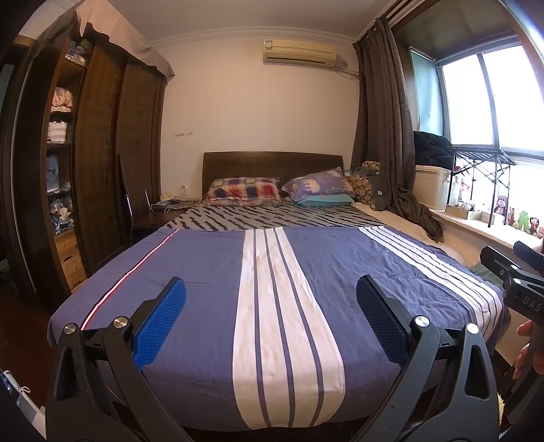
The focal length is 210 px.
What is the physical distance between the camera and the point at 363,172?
1.848m

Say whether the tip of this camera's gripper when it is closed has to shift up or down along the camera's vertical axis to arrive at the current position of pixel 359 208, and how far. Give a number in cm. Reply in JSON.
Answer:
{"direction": "up", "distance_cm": 12.9}

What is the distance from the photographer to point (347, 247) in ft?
2.878

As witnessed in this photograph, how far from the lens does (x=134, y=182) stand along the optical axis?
5.125ft

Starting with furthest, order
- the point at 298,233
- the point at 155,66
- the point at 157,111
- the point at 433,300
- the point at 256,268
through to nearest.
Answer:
the point at 157,111
the point at 155,66
the point at 298,233
the point at 256,268
the point at 433,300

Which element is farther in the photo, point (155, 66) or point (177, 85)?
point (177, 85)

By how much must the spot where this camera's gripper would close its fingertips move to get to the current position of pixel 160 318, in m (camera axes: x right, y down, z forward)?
(-0.052, 0.011, -0.051)

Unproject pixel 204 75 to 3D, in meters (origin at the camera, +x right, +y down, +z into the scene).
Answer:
(-0.781, -1.626, 1.861)

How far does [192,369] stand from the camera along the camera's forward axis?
0.288 meters

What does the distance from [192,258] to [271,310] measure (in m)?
0.414

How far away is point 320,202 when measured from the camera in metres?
1.780

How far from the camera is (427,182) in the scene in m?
1.248

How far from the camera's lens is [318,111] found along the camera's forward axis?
2035 millimetres

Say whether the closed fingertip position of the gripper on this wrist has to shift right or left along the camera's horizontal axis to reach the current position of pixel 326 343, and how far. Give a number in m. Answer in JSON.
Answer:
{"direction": "right", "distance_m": 0.105}

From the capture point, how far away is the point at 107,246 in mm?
1270

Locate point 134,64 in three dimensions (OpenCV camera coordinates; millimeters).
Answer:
(-1255, -1395, 1171)

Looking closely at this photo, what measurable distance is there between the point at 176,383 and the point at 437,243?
148.9cm

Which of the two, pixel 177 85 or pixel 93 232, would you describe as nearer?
pixel 93 232

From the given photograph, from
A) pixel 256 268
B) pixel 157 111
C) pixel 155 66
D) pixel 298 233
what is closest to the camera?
pixel 256 268

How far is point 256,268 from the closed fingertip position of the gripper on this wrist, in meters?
0.582

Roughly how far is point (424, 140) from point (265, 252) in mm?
1506

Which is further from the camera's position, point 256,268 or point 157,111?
point 157,111

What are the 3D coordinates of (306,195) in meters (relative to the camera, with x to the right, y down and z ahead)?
(0.284, -0.206, 1.784)

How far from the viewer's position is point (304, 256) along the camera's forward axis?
2.572 feet

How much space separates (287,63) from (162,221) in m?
2.077

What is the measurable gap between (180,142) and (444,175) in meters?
2.510

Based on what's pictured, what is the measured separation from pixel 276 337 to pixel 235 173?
1882 millimetres
